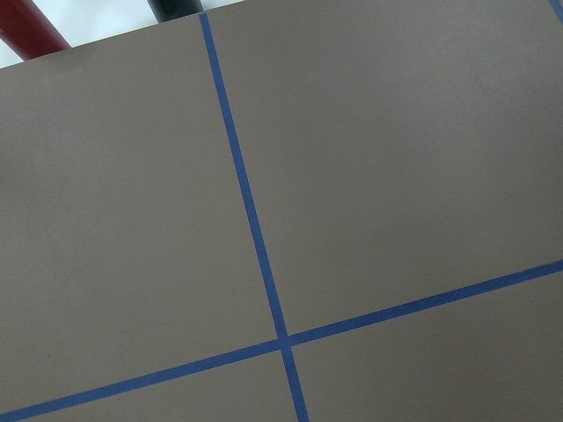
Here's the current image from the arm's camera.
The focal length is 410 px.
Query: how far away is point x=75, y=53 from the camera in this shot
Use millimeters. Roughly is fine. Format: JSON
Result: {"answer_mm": 502}
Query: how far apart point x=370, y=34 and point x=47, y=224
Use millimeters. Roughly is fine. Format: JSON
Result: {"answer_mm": 422}
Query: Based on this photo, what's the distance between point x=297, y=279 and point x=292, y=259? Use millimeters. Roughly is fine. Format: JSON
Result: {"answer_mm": 20}
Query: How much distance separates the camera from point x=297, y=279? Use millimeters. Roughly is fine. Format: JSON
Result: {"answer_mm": 407}
